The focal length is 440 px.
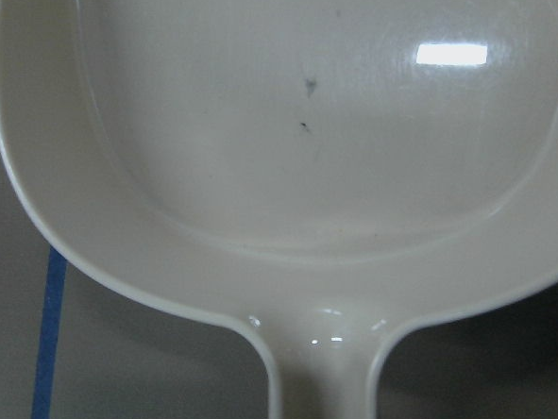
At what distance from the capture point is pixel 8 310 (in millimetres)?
222

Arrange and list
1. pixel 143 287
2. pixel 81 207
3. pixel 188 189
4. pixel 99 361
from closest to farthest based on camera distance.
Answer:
pixel 143 287, pixel 81 207, pixel 188 189, pixel 99 361

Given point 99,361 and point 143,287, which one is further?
point 99,361

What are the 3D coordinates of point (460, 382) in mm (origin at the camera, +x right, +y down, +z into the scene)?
(75, 72, 179)

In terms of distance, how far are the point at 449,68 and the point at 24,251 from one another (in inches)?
8.45

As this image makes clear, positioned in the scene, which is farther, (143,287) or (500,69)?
(500,69)

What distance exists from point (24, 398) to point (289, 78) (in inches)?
7.97

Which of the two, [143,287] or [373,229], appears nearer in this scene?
[143,287]

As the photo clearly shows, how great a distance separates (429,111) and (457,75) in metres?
0.018

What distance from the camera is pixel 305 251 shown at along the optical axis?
17.3cm

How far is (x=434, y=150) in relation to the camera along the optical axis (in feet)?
0.571

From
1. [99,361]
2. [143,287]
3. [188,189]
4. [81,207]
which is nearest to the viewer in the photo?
[143,287]

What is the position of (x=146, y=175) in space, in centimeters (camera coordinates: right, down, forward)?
(-5.7, -1.4, 18.9)

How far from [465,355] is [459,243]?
51mm

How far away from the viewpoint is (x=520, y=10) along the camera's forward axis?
0.553ft

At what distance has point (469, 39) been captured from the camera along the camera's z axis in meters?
0.172

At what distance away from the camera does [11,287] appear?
0.221m

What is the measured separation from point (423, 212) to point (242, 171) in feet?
0.248

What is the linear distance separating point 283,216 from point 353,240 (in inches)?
1.18

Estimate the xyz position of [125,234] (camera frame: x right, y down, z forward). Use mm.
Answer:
(-58, 9, 165)

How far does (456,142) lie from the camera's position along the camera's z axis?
0.568ft

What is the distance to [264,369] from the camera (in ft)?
0.638

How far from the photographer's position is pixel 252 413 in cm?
19.6
